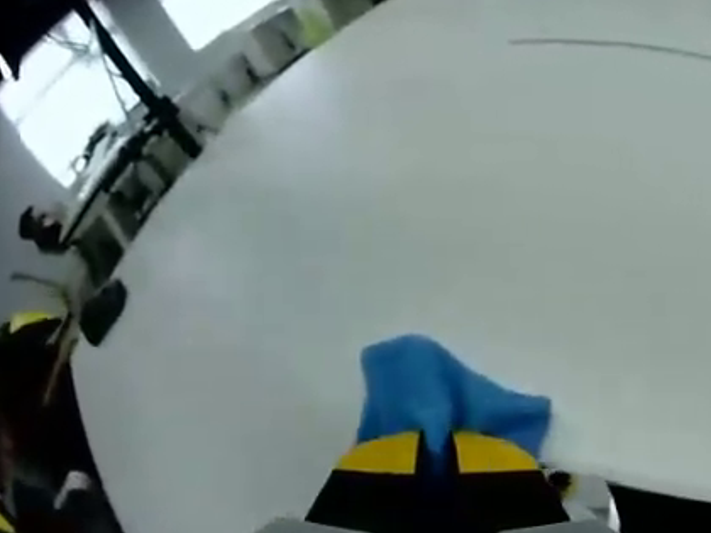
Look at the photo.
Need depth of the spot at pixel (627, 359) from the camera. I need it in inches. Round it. Roughly 4in.
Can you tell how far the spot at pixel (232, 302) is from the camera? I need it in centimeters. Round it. Roughly 25cm.
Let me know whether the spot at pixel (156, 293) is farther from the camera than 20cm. Yes.
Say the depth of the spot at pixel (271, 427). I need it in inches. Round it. Roughly 7in.
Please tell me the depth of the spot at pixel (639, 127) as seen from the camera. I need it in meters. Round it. Roughly 0.16m.
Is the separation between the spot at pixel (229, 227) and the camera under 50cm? Yes.
